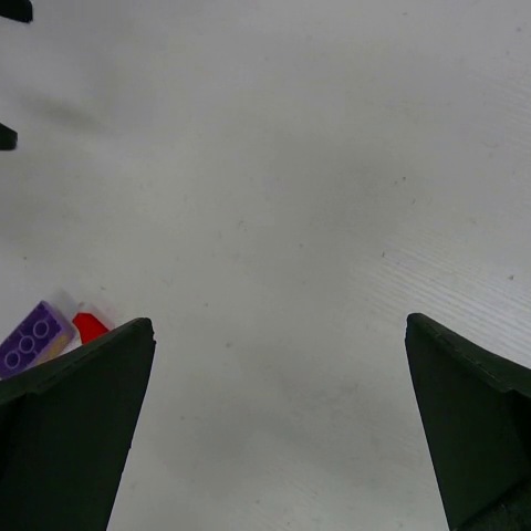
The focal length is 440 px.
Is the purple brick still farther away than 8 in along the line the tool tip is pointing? no
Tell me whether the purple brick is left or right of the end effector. left
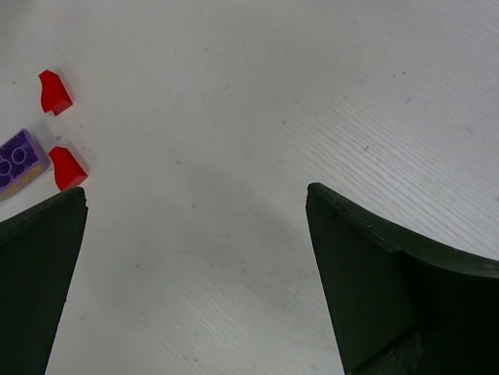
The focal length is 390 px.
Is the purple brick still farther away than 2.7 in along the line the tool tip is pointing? yes
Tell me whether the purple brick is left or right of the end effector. left
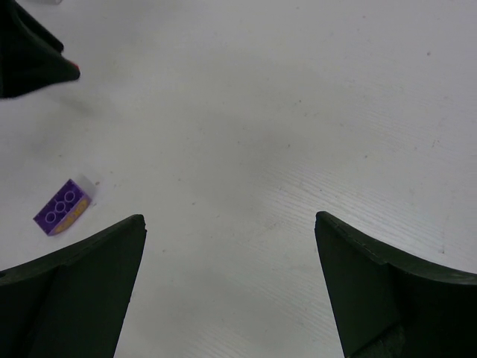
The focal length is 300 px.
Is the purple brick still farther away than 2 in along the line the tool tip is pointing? yes
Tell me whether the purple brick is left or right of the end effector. left
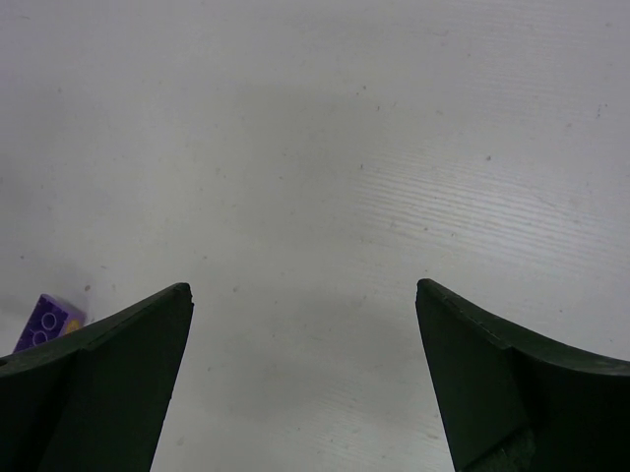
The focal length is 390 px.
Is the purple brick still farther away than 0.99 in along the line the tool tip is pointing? yes
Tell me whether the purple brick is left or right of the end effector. left
